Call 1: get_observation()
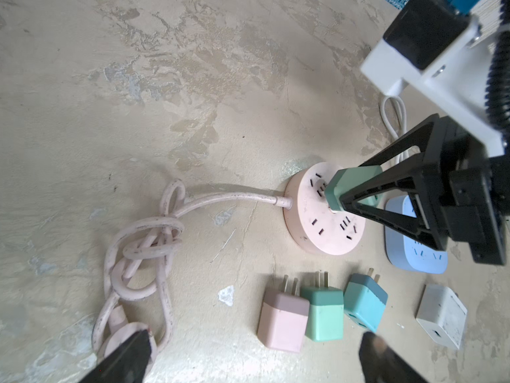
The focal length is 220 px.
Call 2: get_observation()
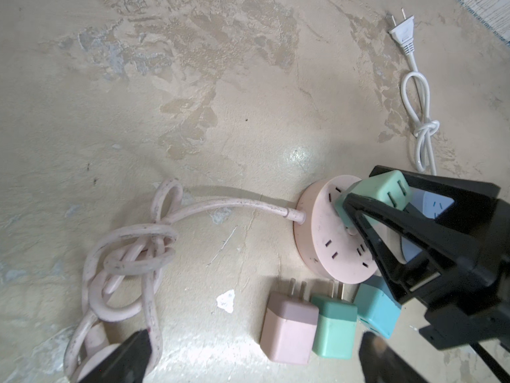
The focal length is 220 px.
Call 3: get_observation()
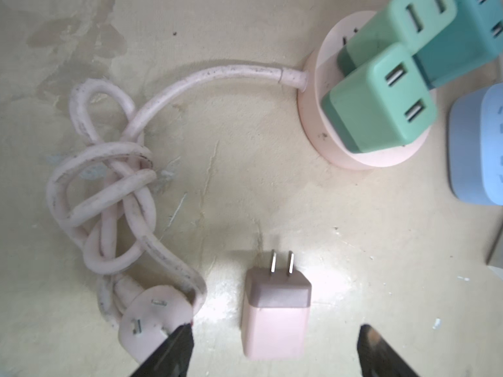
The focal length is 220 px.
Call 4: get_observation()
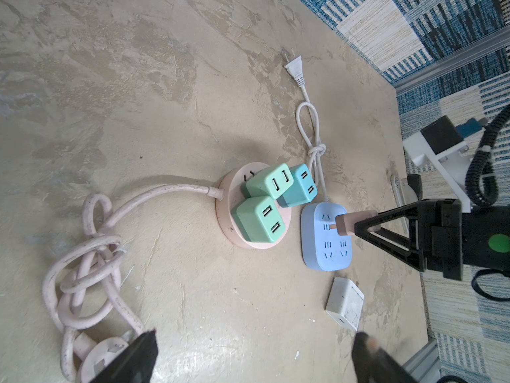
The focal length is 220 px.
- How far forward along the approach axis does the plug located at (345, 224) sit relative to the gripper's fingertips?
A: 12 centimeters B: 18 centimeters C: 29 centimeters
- B
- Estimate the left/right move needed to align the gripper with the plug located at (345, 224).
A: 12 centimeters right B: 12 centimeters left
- A
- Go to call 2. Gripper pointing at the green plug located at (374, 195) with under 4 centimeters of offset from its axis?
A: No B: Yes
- A
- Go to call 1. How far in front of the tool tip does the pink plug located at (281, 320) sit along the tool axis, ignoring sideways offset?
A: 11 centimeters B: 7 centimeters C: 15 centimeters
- B
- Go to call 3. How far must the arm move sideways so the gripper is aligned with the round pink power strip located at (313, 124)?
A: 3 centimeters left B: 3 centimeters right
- B
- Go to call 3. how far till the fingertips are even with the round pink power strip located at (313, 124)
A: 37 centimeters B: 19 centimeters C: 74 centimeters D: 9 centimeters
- D
